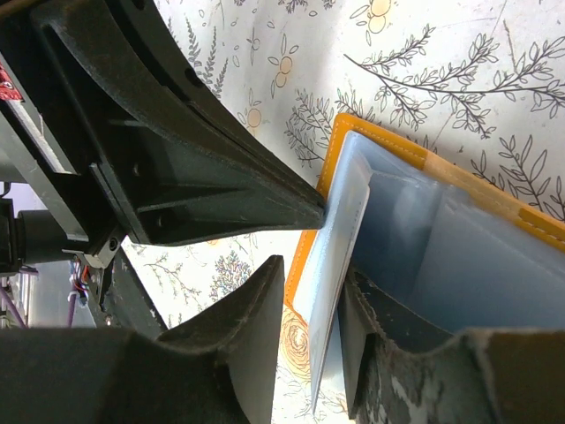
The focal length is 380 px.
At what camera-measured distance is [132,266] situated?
37.8cm

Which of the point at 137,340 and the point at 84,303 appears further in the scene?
the point at 84,303

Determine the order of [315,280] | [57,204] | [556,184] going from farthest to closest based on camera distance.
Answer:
[315,280] > [57,204] > [556,184]

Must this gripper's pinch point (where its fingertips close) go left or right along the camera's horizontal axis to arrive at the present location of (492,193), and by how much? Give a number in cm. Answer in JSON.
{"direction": "right", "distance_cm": 5.9}

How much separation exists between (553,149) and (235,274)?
0.609ft

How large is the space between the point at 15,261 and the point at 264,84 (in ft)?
1.209

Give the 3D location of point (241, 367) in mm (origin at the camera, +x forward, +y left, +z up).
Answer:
(65, 7, -26)

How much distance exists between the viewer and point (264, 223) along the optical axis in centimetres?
17.6

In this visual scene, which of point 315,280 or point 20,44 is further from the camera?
point 315,280

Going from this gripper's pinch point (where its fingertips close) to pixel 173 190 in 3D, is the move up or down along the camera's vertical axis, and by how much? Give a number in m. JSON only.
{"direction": "up", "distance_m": 0.029}

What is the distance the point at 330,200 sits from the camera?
17.2 cm

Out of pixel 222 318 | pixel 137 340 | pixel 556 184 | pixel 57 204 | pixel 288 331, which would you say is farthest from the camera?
pixel 288 331

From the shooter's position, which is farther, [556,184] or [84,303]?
[84,303]

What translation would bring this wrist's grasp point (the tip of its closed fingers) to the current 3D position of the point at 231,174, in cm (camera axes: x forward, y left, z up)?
(0.9, 3.1, 3.5)

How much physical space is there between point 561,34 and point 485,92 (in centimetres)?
2.6

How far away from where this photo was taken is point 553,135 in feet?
0.361

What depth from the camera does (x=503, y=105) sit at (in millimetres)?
121

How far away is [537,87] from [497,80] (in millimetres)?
13

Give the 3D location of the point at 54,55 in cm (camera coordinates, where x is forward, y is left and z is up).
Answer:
(11.7, 6.6, 4.6)

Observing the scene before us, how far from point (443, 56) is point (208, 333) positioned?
0.125 m

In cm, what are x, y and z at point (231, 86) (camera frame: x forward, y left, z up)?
(24.0, 3.1, 7.8)

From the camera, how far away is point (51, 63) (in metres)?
0.119

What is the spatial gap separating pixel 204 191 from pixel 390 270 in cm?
8.3

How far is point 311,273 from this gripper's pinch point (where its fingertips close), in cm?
4.0

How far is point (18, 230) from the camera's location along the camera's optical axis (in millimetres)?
429

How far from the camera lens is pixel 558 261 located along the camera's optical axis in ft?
0.353

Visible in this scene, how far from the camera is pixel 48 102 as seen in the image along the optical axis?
12.1cm
